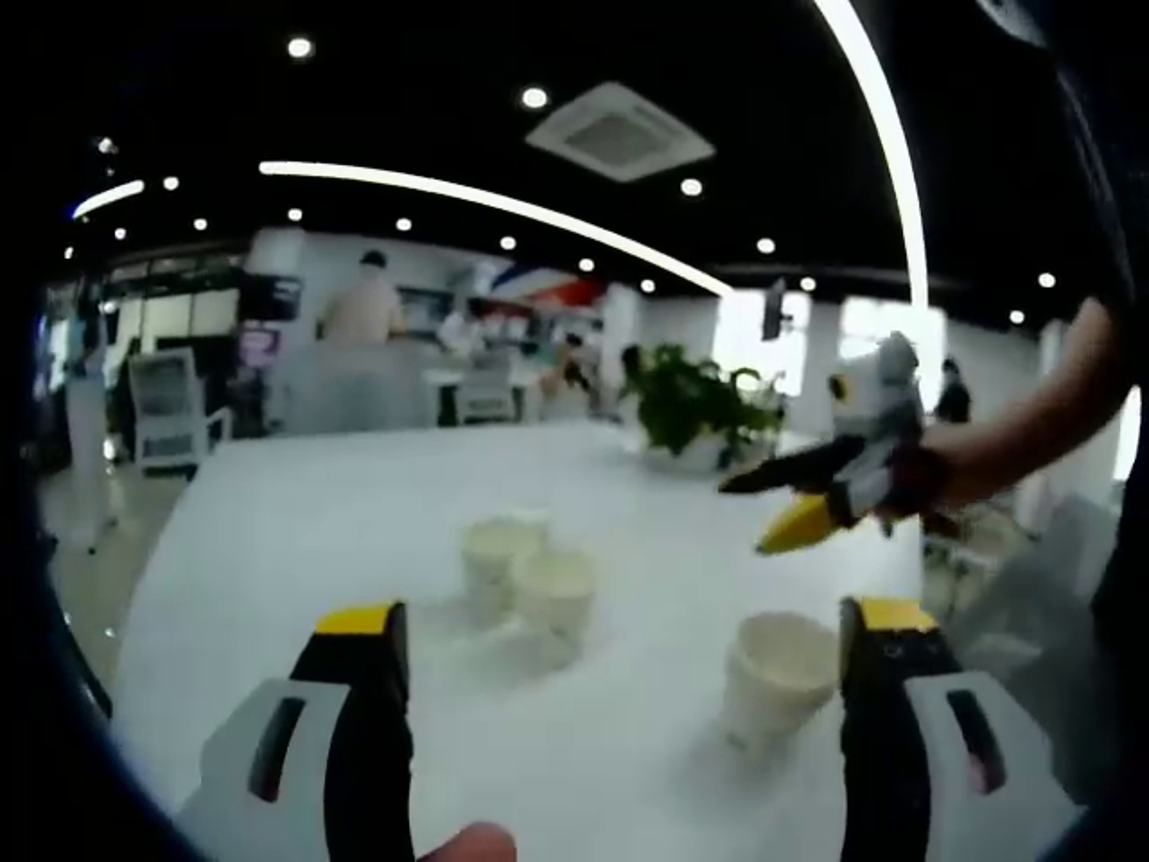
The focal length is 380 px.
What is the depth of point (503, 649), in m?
0.286
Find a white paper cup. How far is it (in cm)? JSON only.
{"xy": [783, 656], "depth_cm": 19.5}
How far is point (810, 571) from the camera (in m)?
0.467
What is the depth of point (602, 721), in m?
0.223
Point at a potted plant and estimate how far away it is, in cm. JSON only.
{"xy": [695, 417], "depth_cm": 83.2}
